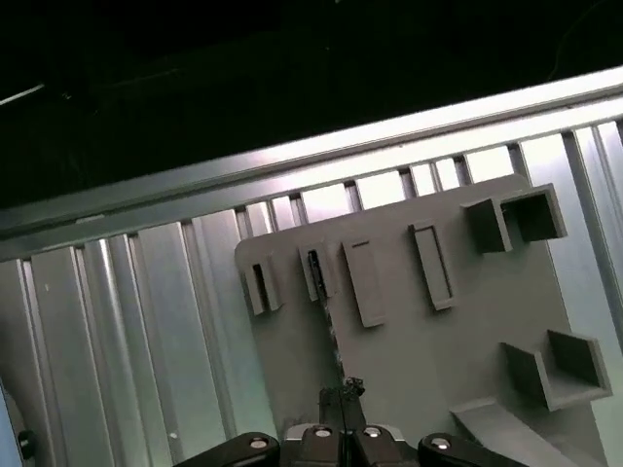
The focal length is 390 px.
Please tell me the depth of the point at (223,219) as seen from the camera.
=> Depth: 27.2 centimeters.
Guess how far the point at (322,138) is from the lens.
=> I'd estimate 27.2 centimeters.
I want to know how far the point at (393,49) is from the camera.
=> I'd say 106.9 centimeters.
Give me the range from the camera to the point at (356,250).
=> Roughly 25.4 centimeters from the viewpoint.
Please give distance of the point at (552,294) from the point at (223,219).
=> My estimate is 23.1 centimeters.
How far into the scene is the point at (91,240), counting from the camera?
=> 27.4 centimeters or so.
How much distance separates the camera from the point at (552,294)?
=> 25.8 centimeters from the camera.
